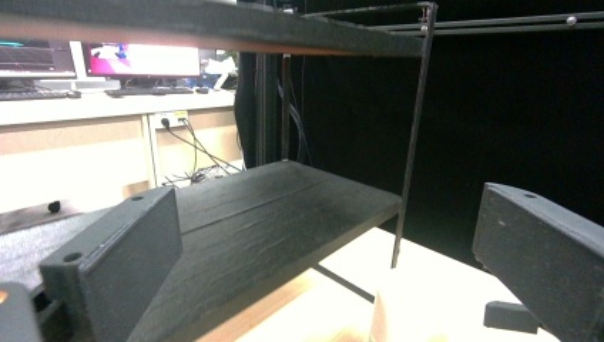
quick q: the spot at pixel (86,141) under 0.6 m from the cam?
no
how far is it the spot at pixel (86,141) to the spot at pixel (556,26)
Use a full sentence.
The spot at pixel (86,141) and the spot at pixel (556,26) sit about 1.80 m from each other.
Could you check if the spot at pixel (184,121) is closer to the camera than 2 m?
yes
Work out how far the spot at pixel (446,37) is from the camera's viewpoint. Use a full sentence.
The image puts the spot at pixel (446,37) at a depth of 1.04 m.
How far away does the spot at pixel (150,141) sit from the point where this was shot? Use a full sentence.
From where the picture was taken, the spot at pixel (150,141) is about 1.60 m away.
Now determine: the spot at pixel (154,60) or the spot at pixel (556,26), which is farther from the camera? Use a full sentence.
Of the two, the spot at pixel (154,60) and the spot at pixel (556,26), the farther is the spot at pixel (154,60).
What's the distance to the spot at pixel (438,63) from the camera position? Use a full sentence.
In camera coordinates, the spot at pixel (438,63) has a depth of 1.07 m.
